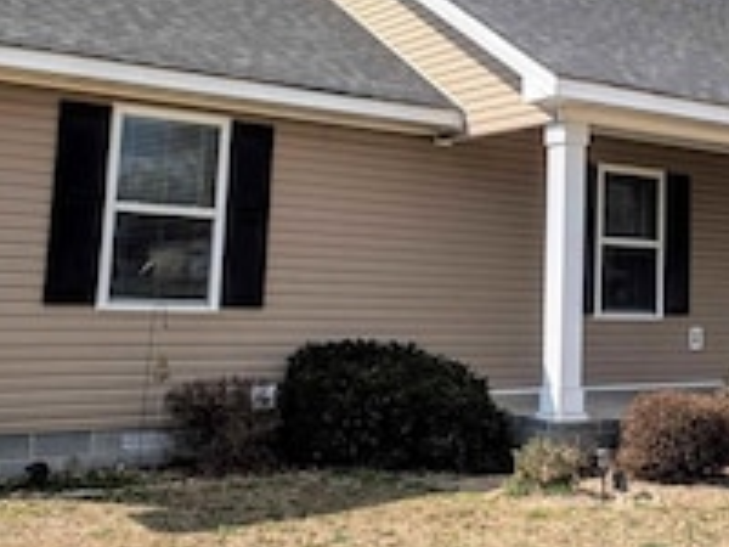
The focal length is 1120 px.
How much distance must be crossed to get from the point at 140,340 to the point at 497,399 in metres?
3.35

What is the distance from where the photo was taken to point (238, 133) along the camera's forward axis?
366 inches

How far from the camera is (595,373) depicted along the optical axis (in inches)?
439

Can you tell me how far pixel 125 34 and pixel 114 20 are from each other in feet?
1.00

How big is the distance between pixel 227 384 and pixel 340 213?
1729 mm

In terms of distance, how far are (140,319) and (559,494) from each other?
11.4ft

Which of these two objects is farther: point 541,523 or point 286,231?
point 286,231

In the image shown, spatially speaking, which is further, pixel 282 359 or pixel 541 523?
pixel 282 359

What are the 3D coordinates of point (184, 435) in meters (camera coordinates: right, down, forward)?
(-1.33, 1.20, 9.02)

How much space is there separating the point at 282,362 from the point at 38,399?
1.90 metres

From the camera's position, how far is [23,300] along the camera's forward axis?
8.57 meters

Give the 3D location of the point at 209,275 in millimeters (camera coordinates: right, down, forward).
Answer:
(-1197, -16, 9261)

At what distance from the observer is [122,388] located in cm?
896

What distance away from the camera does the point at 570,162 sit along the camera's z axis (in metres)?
8.87

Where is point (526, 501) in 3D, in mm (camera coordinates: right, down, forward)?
(1131, 1530, 7770)

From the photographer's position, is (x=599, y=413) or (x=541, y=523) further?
(x=599, y=413)

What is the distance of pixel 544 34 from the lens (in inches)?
370

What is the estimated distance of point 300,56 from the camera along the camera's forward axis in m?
9.81

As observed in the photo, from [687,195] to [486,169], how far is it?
2.44 metres

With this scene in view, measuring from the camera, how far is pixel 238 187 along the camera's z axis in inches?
365

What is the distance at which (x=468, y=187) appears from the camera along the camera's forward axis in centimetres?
1049
